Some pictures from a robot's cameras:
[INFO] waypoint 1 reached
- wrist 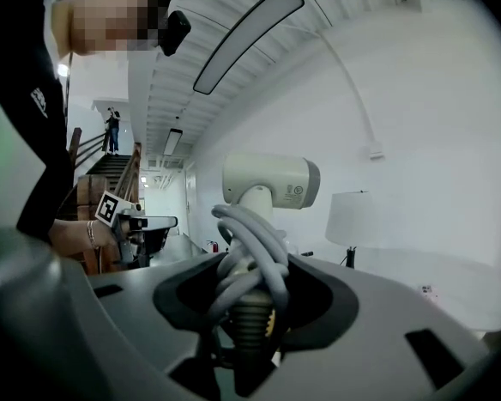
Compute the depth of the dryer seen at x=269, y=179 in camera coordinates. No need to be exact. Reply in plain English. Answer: 5 inches from the camera.
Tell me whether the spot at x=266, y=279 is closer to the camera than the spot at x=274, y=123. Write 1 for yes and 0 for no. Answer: 1
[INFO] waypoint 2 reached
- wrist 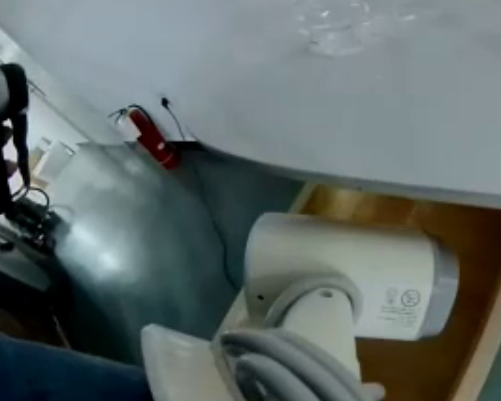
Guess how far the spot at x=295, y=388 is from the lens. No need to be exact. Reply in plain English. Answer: Its depth is about 3 inches.
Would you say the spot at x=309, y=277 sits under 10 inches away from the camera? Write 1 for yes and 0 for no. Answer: 1
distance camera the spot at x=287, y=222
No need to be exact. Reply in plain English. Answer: About 5 inches.
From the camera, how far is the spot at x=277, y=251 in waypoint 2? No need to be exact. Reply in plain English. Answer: That's 5 inches.
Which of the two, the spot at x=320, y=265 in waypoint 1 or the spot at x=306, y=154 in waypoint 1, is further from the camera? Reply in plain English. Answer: I'd go with the spot at x=306, y=154 in waypoint 1.
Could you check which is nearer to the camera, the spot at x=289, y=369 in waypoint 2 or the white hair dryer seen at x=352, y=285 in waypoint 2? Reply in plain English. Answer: That's the spot at x=289, y=369 in waypoint 2.
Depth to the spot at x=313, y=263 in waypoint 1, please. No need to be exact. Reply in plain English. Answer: It's roughly 3 inches from the lens.
